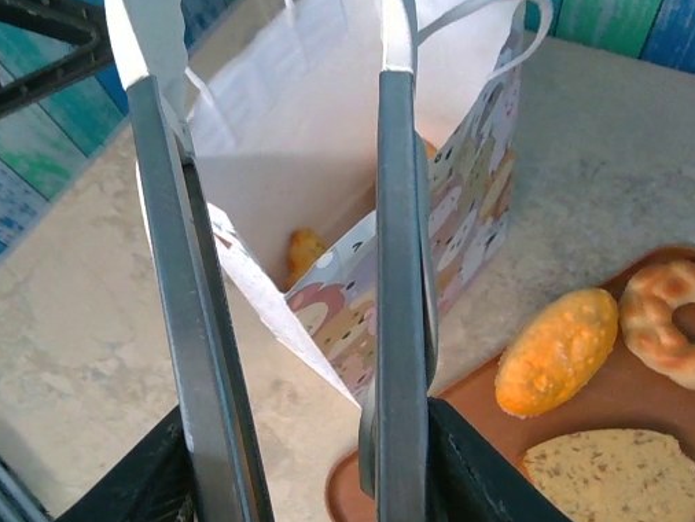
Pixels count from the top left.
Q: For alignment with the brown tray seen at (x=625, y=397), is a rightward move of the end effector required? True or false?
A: true
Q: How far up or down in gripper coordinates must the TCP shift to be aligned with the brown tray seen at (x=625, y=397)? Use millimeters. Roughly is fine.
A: 227 down
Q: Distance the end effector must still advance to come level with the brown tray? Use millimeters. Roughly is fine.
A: 248
